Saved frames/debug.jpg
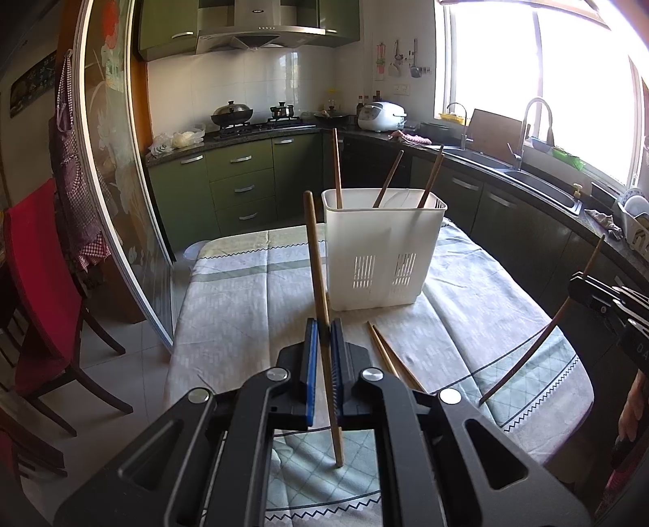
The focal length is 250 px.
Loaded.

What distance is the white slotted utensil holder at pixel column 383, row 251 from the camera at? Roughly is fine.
292 mm

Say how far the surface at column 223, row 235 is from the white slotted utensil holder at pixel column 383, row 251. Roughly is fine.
1720 mm

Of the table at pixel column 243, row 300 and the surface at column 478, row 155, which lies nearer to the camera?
The table at pixel column 243, row 300

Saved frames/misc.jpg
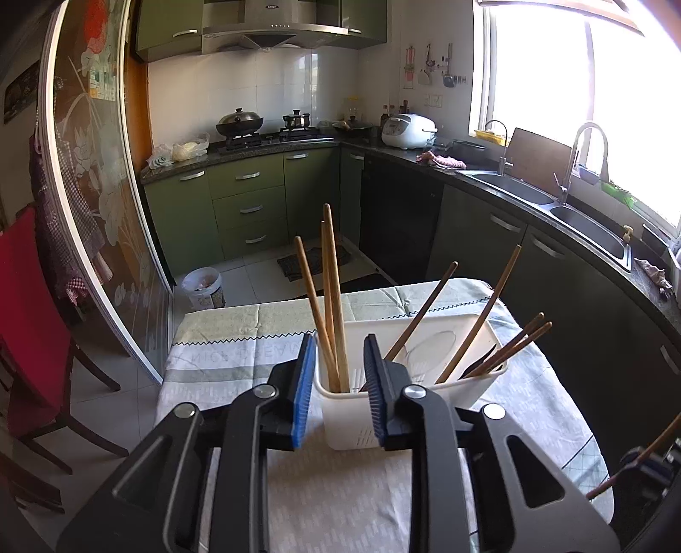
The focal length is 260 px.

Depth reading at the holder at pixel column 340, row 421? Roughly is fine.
181 mm

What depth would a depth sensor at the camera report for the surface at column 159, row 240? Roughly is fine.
1355 mm

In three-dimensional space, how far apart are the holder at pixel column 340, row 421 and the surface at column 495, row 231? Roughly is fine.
901 mm

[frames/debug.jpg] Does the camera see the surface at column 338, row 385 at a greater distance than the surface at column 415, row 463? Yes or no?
Yes

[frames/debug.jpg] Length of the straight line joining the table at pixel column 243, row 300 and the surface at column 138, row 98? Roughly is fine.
1883 mm

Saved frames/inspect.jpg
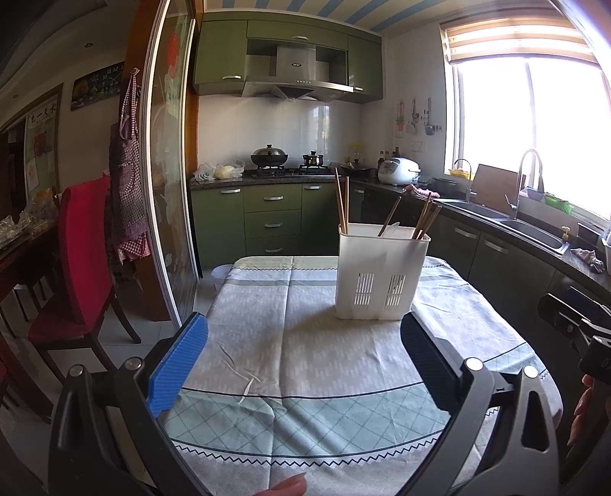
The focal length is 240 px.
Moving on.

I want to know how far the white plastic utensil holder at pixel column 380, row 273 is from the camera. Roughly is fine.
357 mm

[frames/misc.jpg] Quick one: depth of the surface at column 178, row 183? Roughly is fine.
1237 mm

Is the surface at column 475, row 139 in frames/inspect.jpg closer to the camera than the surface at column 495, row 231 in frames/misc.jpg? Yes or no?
No

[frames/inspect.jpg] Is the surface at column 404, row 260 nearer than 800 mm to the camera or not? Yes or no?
Yes

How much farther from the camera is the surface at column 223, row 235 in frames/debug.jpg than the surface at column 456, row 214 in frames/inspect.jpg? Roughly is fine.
847 mm

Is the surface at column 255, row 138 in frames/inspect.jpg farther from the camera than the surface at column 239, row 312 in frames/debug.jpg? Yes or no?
Yes

